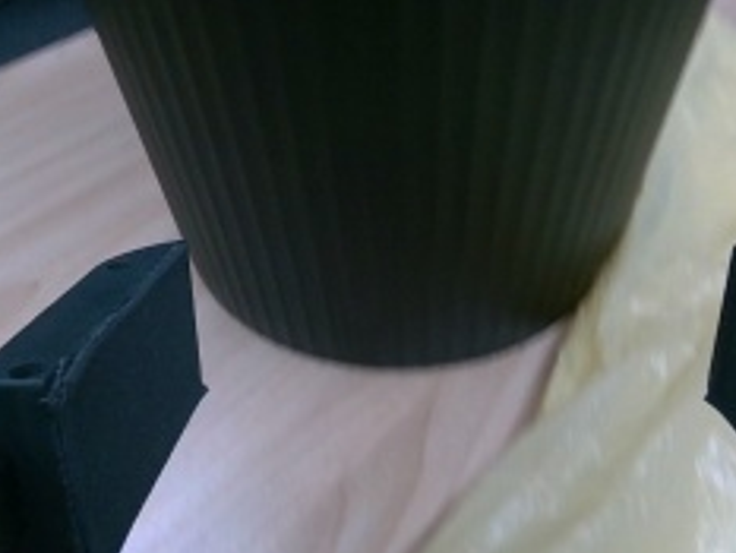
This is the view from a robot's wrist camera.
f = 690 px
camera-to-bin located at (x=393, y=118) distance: 17.5 centimeters
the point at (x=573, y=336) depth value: 26.3 centimeters
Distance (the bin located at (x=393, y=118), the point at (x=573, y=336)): 13.1 centimeters
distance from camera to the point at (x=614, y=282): 27.4 centimeters
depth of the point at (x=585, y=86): 18.1 centimeters
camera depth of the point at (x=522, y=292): 23.8 centimeters
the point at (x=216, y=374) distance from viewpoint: 26.0 centimeters
